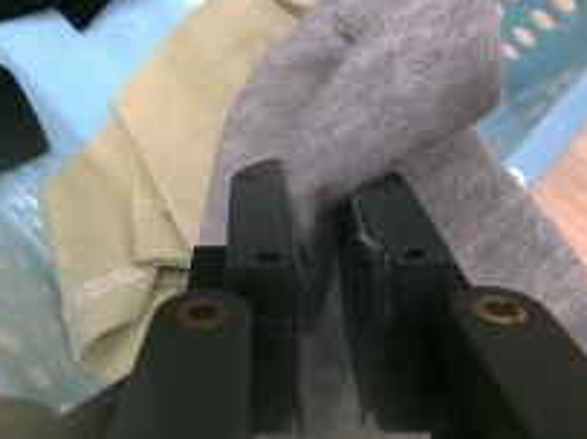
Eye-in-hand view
The extra depth of the point at (44, 368) over the point at (403, 333) is 11.7 cm.
The estimated depth of the point at (264, 275) from the camera is 7.9 cm.
The image puts the point at (160, 108) at a depth of 24.7 cm.
The point at (258, 287) lies at roughly 7.9 cm from the camera.
From the point at (258, 287) to the point at (10, 33) it is 23.4 cm.
In camera coordinates, the point at (166, 220) has a depth of 24.2 cm.
The depth at the point at (10, 33) is 26.0 cm.
